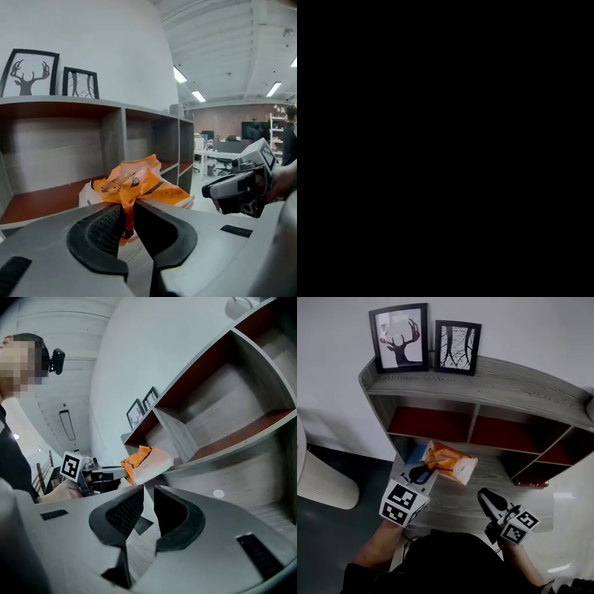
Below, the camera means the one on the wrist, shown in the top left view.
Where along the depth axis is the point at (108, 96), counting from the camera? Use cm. about 32.1 centimeters
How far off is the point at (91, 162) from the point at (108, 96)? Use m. about 0.247 meters
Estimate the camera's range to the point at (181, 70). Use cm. about 225.2 centimeters
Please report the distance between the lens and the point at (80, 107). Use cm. about 16.9 centimeters
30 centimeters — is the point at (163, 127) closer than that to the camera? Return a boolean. false
